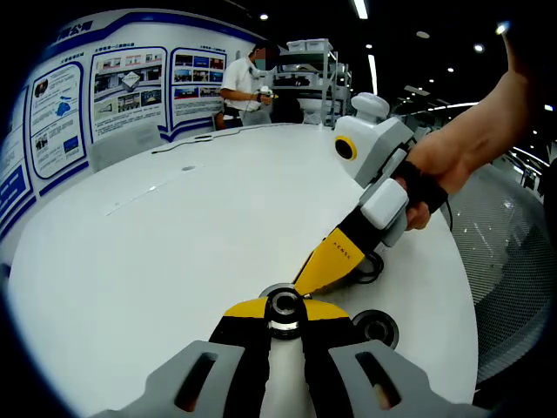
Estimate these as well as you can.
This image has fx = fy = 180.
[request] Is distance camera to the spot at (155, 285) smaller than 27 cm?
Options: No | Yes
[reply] Yes
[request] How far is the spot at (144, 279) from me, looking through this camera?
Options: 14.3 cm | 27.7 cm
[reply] 14.3 cm
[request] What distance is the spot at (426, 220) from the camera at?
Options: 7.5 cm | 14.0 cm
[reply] 14.0 cm
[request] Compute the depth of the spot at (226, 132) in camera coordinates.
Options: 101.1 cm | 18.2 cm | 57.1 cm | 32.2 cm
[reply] 101.1 cm
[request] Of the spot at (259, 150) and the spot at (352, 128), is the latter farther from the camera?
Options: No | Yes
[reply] No
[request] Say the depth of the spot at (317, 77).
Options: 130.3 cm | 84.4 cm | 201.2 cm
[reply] 201.2 cm
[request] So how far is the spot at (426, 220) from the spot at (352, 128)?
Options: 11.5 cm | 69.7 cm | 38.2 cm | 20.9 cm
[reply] 11.5 cm
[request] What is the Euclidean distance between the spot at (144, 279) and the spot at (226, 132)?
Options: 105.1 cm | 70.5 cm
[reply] 105.1 cm
